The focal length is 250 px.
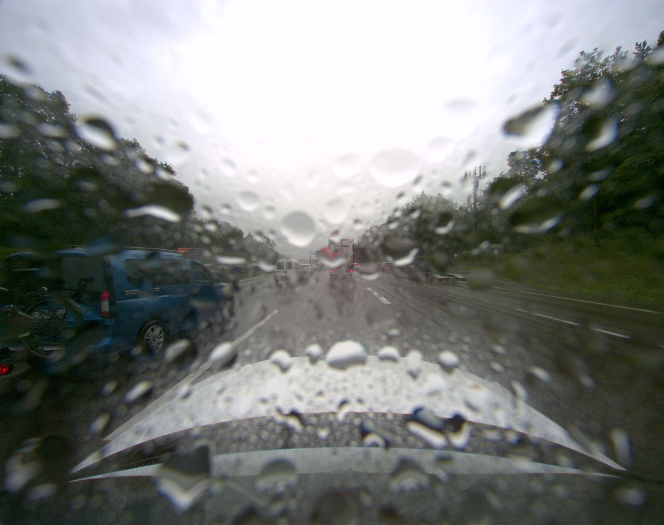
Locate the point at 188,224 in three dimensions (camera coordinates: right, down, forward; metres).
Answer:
(-46.42, -11.40, 77.78)

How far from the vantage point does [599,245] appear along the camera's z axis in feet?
57.8

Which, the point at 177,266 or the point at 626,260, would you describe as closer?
the point at 177,266

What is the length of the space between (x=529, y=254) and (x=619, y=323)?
19.0m

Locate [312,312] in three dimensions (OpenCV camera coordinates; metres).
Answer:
(-0.72, 1.53, 7.51)

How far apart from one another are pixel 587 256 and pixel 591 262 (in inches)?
48.3

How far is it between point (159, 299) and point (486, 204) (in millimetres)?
79177

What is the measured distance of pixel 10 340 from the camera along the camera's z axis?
2.69 meters

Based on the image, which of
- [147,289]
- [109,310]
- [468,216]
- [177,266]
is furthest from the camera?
[468,216]

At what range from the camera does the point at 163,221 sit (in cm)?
5963

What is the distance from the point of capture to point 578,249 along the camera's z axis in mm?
17937

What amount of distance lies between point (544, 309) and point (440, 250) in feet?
131

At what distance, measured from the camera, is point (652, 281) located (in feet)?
35.7

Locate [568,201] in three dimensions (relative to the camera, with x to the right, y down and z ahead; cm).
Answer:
(2354, -597, 2524)

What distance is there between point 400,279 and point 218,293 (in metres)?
18.3

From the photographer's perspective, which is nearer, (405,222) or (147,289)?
(147,289)

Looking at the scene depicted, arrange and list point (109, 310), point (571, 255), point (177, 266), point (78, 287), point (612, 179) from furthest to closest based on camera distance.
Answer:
point (571, 255), point (612, 179), point (177, 266), point (109, 310), point (78, 287)

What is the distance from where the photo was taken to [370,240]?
25.1m

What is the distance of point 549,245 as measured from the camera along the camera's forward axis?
2236cm

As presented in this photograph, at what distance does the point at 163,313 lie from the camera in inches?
166

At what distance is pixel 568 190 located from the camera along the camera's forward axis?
2100 centimetres

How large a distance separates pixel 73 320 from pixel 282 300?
16229 millimetres

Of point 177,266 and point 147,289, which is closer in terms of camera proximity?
point 147,289
